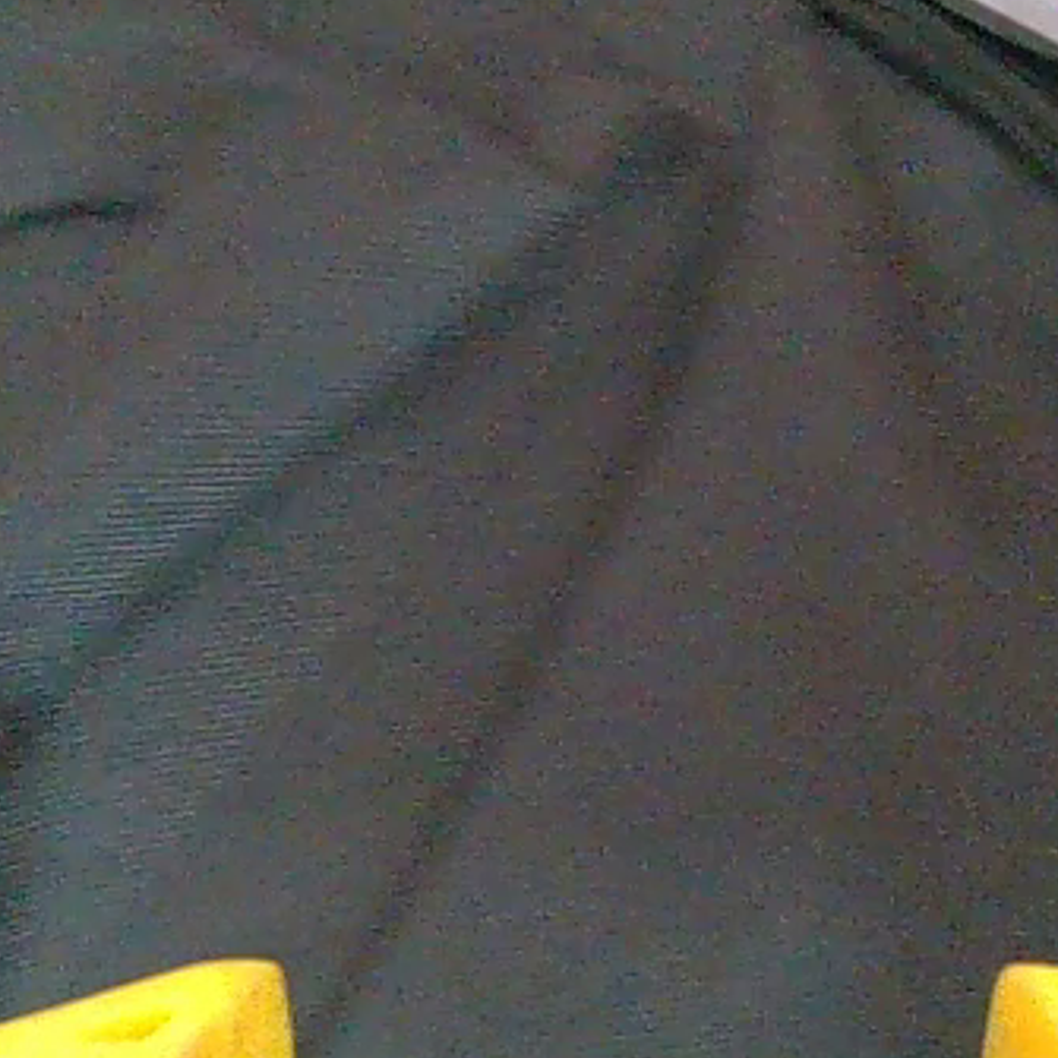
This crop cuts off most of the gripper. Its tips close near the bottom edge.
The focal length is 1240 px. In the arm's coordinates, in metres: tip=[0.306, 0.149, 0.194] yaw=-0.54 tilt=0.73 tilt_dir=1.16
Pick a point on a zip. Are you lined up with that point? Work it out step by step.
Zip: pixel (993, 71)
Spot straight below the gripper: (738, 943)
Gap right in the image ≈ 0.054 m
Gap up in the image ≈ 0.156 m
Image right, in the arm's axes = (cos(yaw), sin(yaw)) = (cos(-0.54), sin(-0.54)) = (0.858, -0.514)
Image up, in the arm's axes = (-sin(yaw), cos(yaw)) = (0.514, 0.858)
Move = gap right × image right + gap up × image up = 0.054 × (0.858, -0.514) + 0.156 × (0.514, 0.858) = (0.127, 0.106) m
Target = tip + move = (0.306, 0.149) + (0.127, 0.106) = (0.433, 0.255) m
Length of the move = √(0.127² + 0.106²) = 0.165 m
Lined up (within 0.02 m)? 0.165 ≥ 0.02, so no
